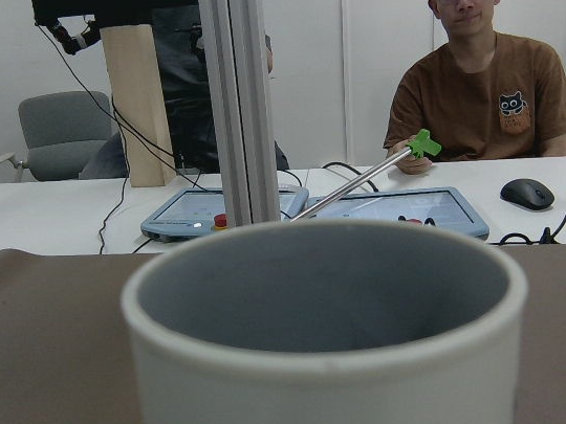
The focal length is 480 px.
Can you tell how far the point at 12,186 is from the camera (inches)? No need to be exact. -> 55in
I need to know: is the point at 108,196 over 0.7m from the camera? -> yes
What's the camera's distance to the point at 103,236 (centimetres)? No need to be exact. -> 98cm
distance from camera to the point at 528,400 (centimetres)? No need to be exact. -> 35cm
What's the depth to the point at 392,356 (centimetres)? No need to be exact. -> 8cm
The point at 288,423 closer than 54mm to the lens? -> no
